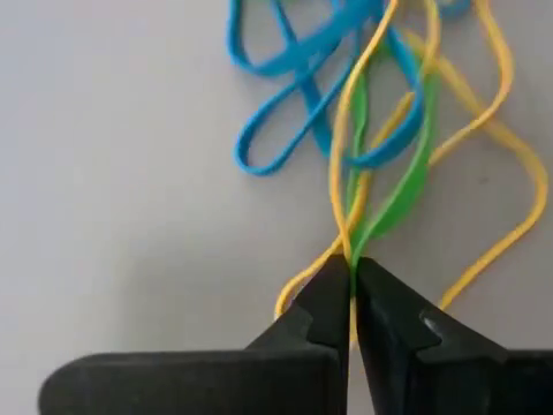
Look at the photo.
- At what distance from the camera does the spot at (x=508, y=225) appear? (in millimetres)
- 117 millimetres.
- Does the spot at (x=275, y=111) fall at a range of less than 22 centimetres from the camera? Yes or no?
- yes
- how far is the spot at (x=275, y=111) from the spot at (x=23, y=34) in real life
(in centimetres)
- Somewhere around 8.2 centimetres.
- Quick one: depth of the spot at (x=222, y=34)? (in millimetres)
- Somewhere near 122 millimetres.
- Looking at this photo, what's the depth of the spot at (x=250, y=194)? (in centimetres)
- Looks like 12.2 centimetres.
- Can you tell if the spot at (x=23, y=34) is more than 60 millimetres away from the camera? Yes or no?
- yes
